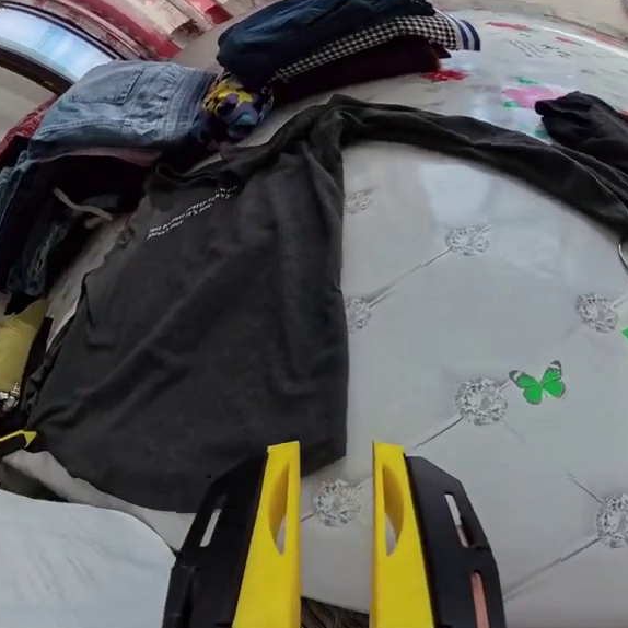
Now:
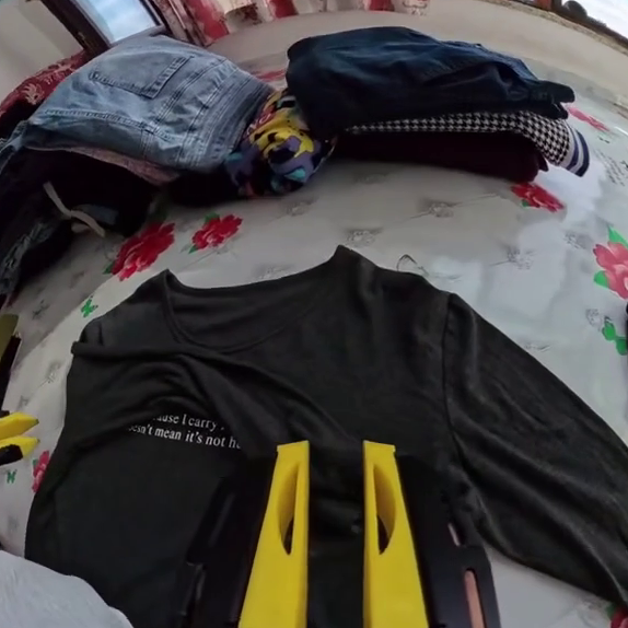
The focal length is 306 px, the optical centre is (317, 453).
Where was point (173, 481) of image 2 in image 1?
[160, 327]
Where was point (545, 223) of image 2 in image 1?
[453, 87]
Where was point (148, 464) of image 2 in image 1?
[143, 327]
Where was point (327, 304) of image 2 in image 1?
[272, 180]
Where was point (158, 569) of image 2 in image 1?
[146, 404]
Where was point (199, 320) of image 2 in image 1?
[184, 229]
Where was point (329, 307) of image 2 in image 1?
[274, 180]
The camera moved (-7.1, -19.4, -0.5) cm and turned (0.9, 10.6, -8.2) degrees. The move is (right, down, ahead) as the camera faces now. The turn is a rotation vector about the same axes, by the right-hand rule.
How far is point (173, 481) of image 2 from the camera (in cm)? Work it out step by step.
Match in image 1: (160, 327)
Lens distortion: too large to triangulate
Depth ≈ 27.7 cm
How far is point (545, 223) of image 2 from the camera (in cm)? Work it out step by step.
Match in image 1: (453, 87)
Lens distortion: too large to triangulate
Depth ≈ 26.4 cm
